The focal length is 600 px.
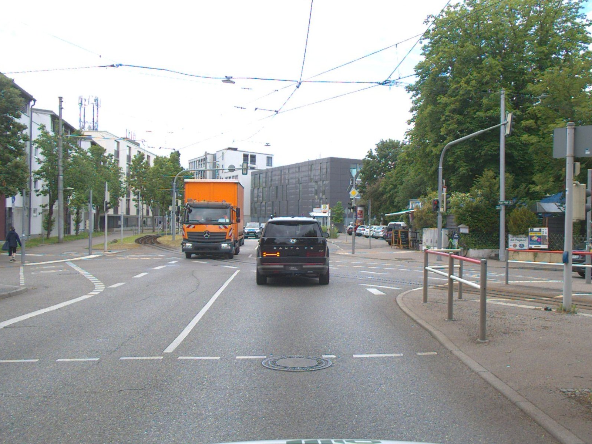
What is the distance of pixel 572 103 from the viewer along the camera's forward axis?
31473 millimetres

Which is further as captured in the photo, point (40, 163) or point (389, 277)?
point (40, 163)

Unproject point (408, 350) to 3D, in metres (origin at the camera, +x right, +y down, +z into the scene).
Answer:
(1.33, 1.45, 7.07)

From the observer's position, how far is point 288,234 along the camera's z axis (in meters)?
16.3

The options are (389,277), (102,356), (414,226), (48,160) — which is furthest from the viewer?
(48,160)

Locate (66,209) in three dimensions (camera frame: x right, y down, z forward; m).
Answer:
(-20.61, -1.09, 53.96)

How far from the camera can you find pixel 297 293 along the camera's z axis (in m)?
13.6

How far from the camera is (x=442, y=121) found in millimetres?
39406

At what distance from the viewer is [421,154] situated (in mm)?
45015

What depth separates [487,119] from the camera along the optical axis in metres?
38.9

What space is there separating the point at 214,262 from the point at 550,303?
1605 centimetres

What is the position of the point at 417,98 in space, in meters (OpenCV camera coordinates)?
(9.09, -8.80, 44.57)

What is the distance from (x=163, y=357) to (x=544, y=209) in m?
29.6

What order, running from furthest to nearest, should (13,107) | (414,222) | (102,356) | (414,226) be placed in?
(414,226) → (414,222) → (13,107) → (102,356)

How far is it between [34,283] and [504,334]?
14.5 metres

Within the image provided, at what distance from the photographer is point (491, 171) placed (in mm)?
39192

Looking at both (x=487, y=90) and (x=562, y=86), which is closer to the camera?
(x=562, y=86)

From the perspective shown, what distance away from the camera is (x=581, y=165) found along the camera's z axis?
99.5 feet

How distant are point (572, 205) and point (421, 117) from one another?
46.9ft

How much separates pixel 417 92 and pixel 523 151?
369 inches

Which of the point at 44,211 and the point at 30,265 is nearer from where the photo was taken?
the point at 30,265

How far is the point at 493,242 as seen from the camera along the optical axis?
1309 inches

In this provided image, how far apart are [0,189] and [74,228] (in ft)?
125
